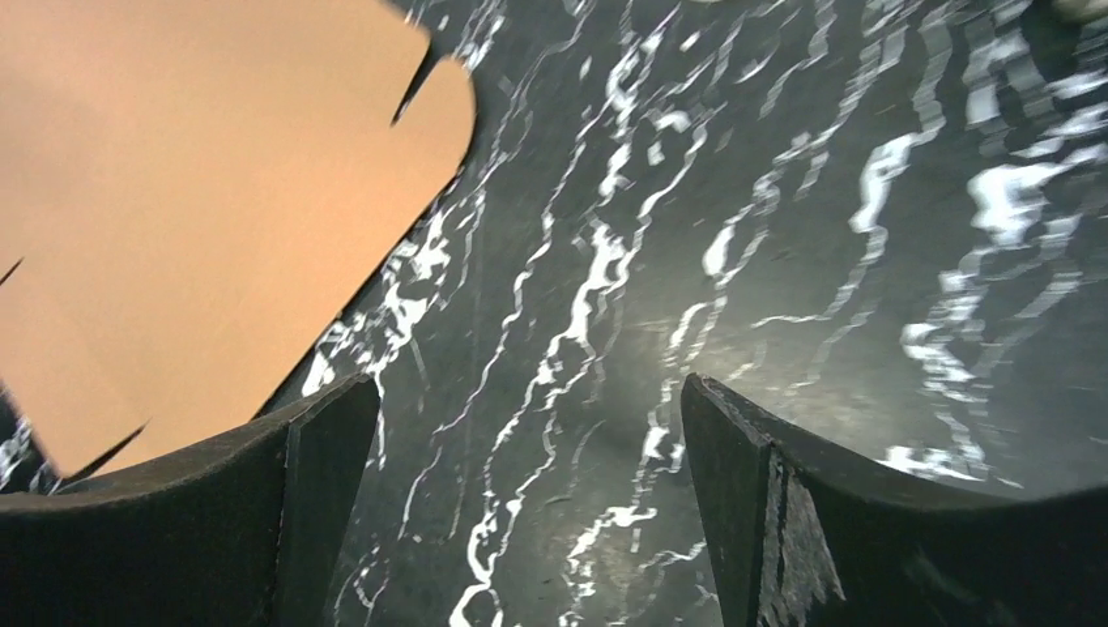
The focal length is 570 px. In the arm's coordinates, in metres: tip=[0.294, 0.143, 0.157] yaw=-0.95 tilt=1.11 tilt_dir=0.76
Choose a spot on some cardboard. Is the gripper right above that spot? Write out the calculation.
Cardboard: pixel (221, 183)
Going straight down, the gripper lands at: (617, 412)
Gap right in the image ≈ -0.260 m
Gap up in the image ≈ 0.159 m
Image right, in the arm's axes = (cos(yaw), sin(yaw)) = (cos(-0.95), sin(-0.95)) = (0.582, -0.813)
Image up, in the arm's axes = (-sin(yaw), cos(yaw)) = (0.813, 0.582)
Move = gap right × image right + gap up × image up = -0.260 × (0.582, -0.813) + 0.159 × (0.813, 0.582) = (-0.022, 0.304) m
Goal = tip + move = (0.294, 0.143) + (-0.022, 0.304) = (0.272, 0.447) m
Distance to move = √((-0.022)² + 0.304²) = 0.305 m
Lined up (within 0.02 m)? 0.305 ≥ 0.02, so no
